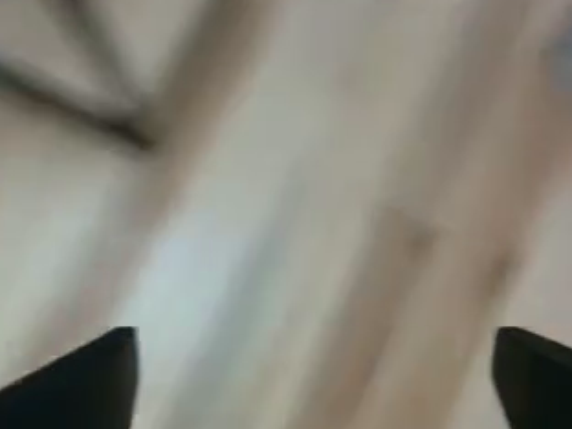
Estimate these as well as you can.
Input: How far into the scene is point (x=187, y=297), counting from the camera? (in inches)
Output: Around 11.8 in.
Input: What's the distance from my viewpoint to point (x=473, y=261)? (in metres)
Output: 0.315 m.
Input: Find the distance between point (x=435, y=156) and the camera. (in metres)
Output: 0.328 m or so.
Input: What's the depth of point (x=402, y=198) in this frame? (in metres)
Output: Roughly 0.320 m.
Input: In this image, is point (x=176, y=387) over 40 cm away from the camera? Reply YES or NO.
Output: NO
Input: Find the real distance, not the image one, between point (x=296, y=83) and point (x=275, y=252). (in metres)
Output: Close to 0.095 m.
